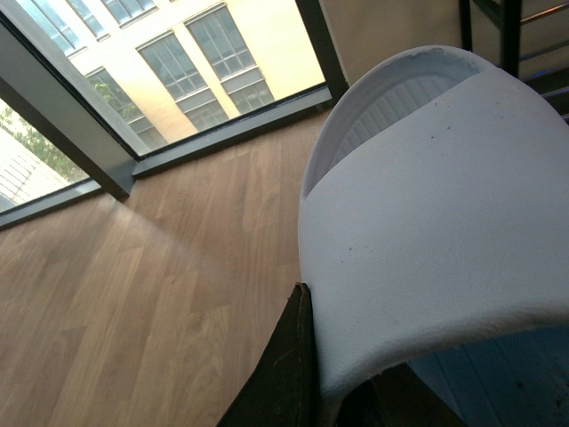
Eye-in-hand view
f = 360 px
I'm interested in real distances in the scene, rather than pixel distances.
distance from the spot at (130, 255) to the spot at (340, 286) is roughly 105cm
From the lens, the spot at (33, 283) is about 116cm away.
Measured in 3D, the distance from the spot at (55, 245) to the spot at (33, 283) is 16cm.
For the spot at (130, 255) versus the spot at (55, 245), closer to the camera is the spot at (130, 255).
